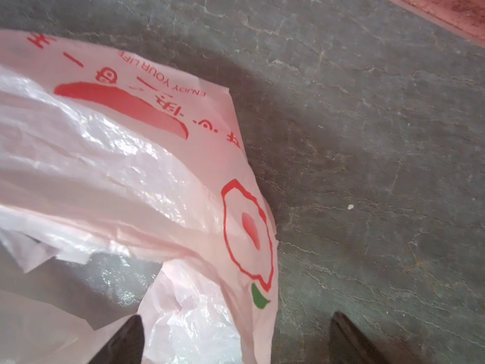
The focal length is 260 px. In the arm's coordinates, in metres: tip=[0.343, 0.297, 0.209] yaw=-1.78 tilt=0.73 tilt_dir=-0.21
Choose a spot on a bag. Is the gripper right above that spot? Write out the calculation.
Bag: at (37, 120)
Going straight down, the gripper lands at: (229, 283)
Offset right in the picture ≈ -0.074 m
Offset up in the picture ≈ 0.072 m
Picture right, in the arm's axes = (cos(yaw), sin(yaw)) = (cos(-1.78), sin(-1.78)) = (-0.208, -0.978)
Picture up, in the arm's axes = (-sin(yaw), cos(yaw)) = (0.978, -0.208)
Move = offset right · picture right + offset up · picture up = -0.074 · (-0.208, -0.978) + 0.072 · (0.978, -0.208) = (0.086, 0.057) m
Goal = tip + move = (0.343, 0.297) + (0.086, 0.057) = (0.429, 0.354) m
Distance to move = √(0.086² + 0.057²) = 0.103 m
Lined up (within 0.02 m)? 0.103 ≥ 0.02, so no
